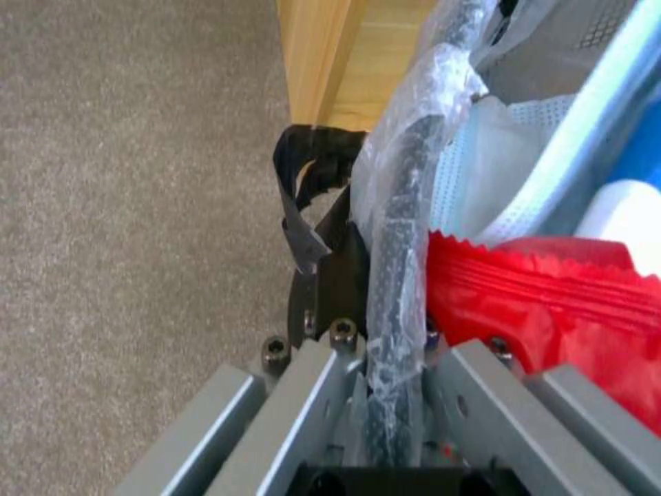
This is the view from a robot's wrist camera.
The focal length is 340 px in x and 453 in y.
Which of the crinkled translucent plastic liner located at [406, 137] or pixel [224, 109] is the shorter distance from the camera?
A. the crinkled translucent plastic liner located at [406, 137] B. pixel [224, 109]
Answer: A.
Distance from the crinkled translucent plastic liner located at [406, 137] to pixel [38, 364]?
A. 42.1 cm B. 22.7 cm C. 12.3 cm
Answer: A.
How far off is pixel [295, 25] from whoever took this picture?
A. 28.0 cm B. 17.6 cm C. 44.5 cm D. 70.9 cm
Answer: C.
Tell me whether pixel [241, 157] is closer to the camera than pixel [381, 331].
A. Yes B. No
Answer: B.
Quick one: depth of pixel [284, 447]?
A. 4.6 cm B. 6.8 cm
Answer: B.
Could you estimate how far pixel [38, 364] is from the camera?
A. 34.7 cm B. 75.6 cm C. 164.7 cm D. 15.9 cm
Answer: A.
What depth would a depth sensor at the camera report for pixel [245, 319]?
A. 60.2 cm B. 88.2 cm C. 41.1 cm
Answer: C.
